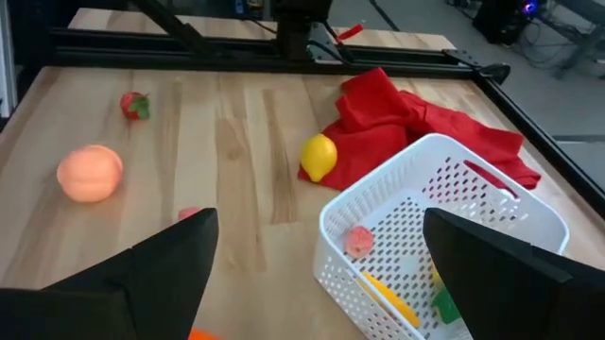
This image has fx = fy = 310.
**Question:** The yellow lemon at 318,156 — how wide is it in reality?
a. 8.8 centimetres
b. 17.9 centimetres
c. 36.2 centimetres
d. 4.4 centimetres
**Answer:** d

**Question:** Estimate the camera's range to the yellow lemon at 318,156.
a. 23.7 centimetres
b. 34.9 centimetres
c. 51.4 centimetres
**Answer:** b

